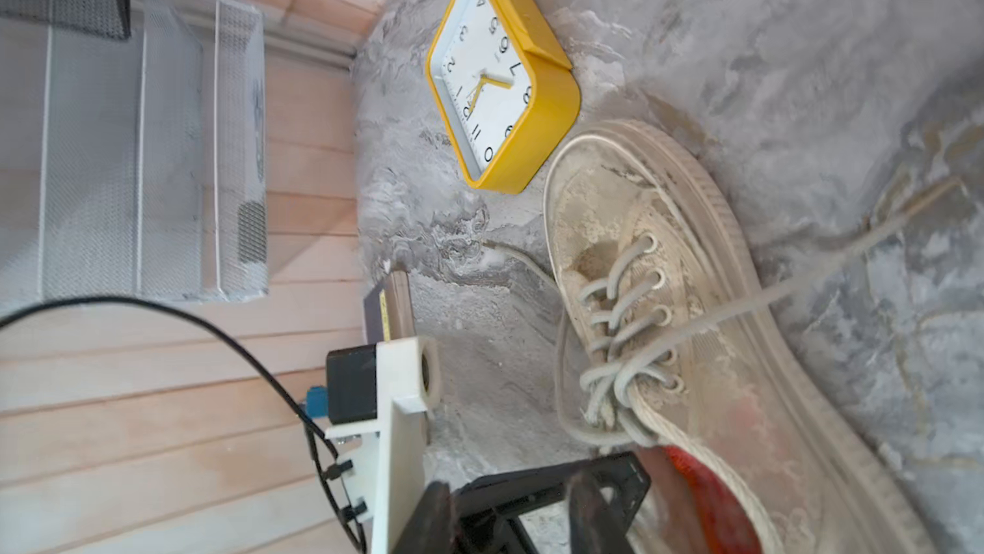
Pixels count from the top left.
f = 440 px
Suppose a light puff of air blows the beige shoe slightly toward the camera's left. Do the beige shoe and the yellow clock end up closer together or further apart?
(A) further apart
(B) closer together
B
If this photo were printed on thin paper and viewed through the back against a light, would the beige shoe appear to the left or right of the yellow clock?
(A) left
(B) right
A
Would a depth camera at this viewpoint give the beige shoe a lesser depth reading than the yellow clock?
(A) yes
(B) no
A
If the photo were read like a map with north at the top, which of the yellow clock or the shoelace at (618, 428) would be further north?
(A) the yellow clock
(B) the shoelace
A
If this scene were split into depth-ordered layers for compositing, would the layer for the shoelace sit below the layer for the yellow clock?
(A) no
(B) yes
A
